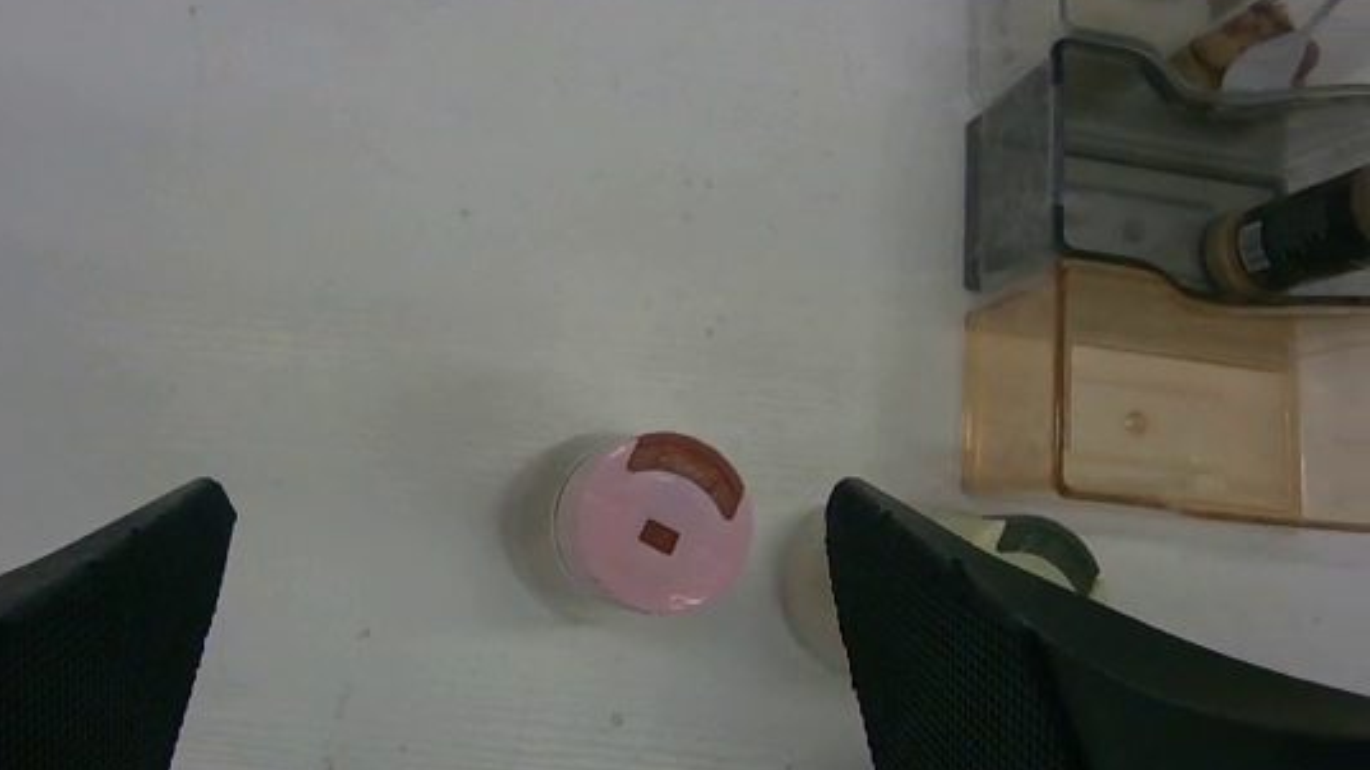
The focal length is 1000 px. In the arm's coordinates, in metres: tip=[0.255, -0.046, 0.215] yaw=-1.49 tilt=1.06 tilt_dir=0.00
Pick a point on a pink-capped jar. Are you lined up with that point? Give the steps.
Pink-capped jar: at (636, 518)
Spot straight below the gripper: (452, 570)
Gap right in the picture: about 0.041 m
Gap up in the picture: about 0.011 m
Picture right, in the arm's axes = (cos(yaw), sin(yaw)) = (cos(-1.49), sin(-1.49)) = (0.081, -0.997)
Picture up, in the arm's axes = (-sin(yaw), cos(yaw)) = (0.997, 0.081)
Move = gap right * picture right + gap up * picture up = 0.041 * (0.081, -0.997) + 0.011 * (0.997, 0.081) = (0.014, -0.040) m
Target = tip + move = (0.255, -0.046) + (0.014, -0.040) = (0.269, -0.086) m
Length of the move = sqrt(0.014^2 + (-0.040)^2) = 0.042 m
Lined up (within 0.02 m)? 0.042 >= 0.02, so no
